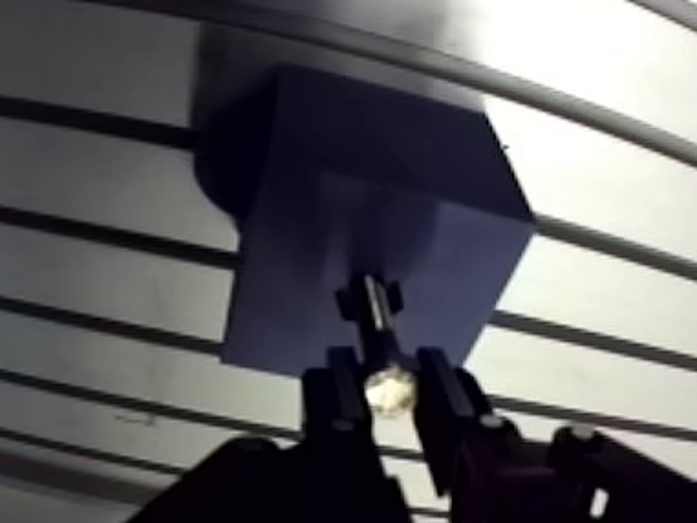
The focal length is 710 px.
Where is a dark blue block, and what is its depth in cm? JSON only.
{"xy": [357, 172], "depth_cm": 17.7}
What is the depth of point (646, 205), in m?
0.247
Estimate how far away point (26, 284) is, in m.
0.298
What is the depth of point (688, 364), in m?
0.306
